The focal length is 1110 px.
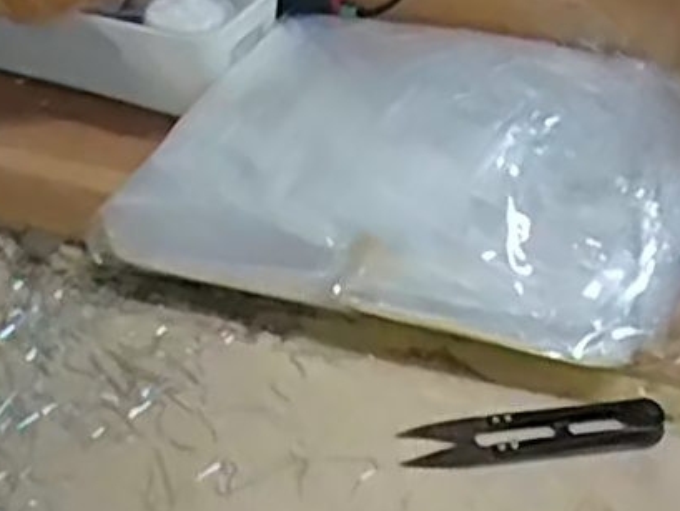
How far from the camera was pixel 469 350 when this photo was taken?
477 millimetres

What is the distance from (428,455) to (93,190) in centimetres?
23.3

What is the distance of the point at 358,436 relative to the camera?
45.3 centimetres

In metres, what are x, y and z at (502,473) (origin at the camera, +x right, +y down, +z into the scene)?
(0.063, 0.084, 0.433)

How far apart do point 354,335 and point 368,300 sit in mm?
28

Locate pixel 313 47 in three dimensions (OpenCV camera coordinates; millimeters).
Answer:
(-14, -108, 578)

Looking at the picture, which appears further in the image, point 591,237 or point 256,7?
point 256,7

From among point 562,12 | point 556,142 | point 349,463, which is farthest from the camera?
point 562,12

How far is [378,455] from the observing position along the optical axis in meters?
0.447

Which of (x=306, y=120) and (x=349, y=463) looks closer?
(x=349, y=463)

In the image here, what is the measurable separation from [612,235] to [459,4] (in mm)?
207

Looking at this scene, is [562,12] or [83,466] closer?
[83,466]

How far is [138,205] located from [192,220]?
0.030 m

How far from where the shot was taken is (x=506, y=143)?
1.608 feet

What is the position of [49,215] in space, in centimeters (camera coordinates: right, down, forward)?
(-14.3, -2.0, 56.8)

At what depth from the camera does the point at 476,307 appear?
1.519ft

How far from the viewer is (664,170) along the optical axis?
0.475 metres

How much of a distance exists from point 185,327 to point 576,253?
0.176 m

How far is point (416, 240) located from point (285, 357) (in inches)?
3.00

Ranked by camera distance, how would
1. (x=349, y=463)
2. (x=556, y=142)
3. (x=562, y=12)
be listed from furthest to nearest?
(x=562, y=12) → (x=556, y=142) → (x=349, y=463)

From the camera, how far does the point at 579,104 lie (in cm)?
51.5

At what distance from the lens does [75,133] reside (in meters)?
0.618

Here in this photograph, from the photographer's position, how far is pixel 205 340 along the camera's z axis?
49.9cm
